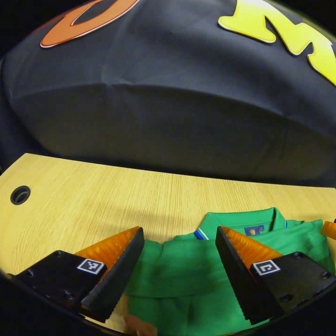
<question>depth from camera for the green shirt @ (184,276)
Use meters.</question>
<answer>Roughly 0.125 meters.</answer>
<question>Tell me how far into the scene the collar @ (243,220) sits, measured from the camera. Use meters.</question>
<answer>I'd estimate 0.191 meters.</answer>
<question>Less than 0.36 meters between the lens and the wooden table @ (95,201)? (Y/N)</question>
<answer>Y</answer>
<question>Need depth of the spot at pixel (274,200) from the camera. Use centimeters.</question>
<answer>Close to 23.9 centimeters.</answer>
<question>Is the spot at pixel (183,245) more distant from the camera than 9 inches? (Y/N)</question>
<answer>N</answer>
